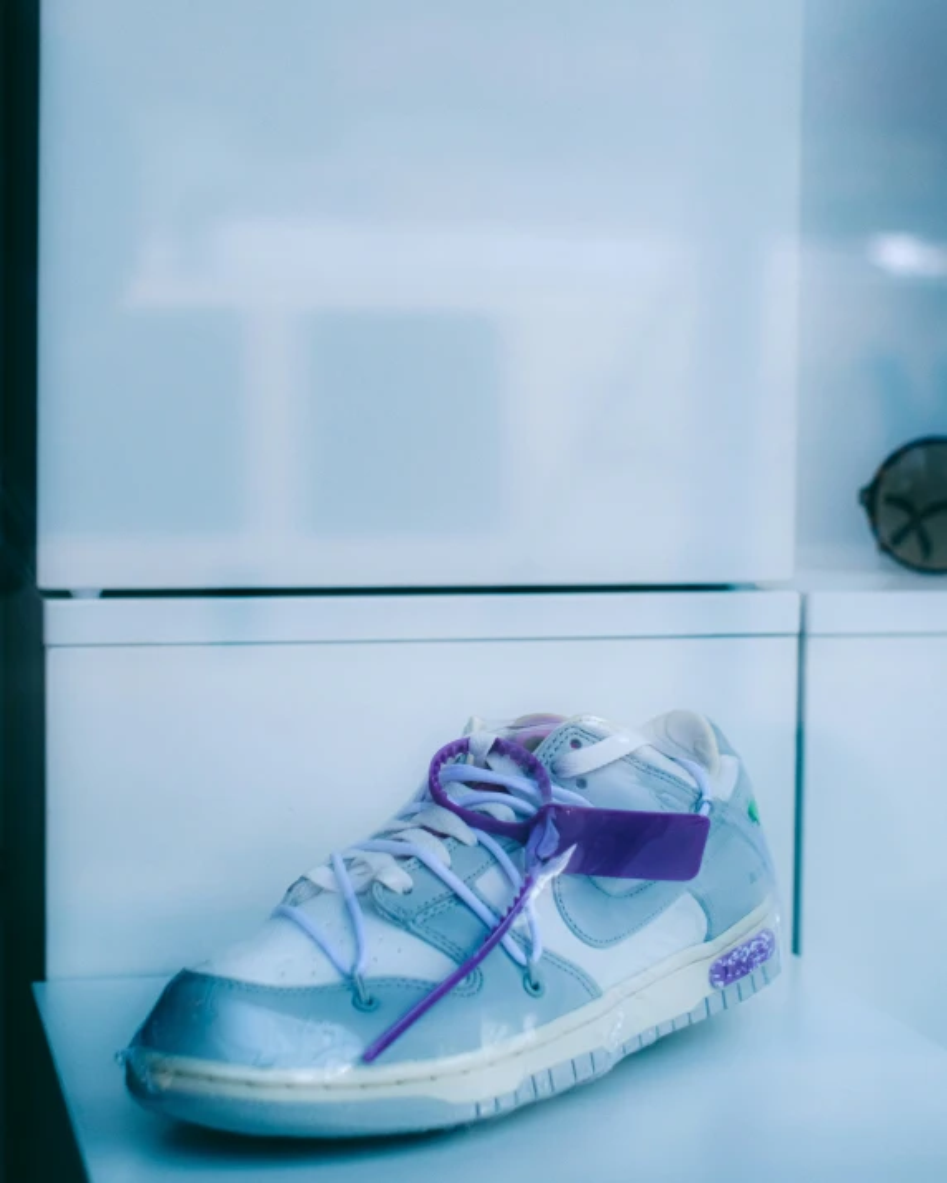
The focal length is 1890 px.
Prompt: What's the straight distance from the purple plastic tag at (631, 842) over to the rubber outsole at (419, 1107)?
Response: Roughly 15 cm.

Prompt: how far apart the spot at pixel (510, 783) and the nike dunk sneaker at (480, 940)
Response: Roughly 7 cm.

Prompt: Range to the nike dunk sneaker at (480, 940)?
Response: 76 cm from the camera.

Prompt: The purple plastic tag at (631, 842) is how far from the camera?
Response: 79 cm, roughly.

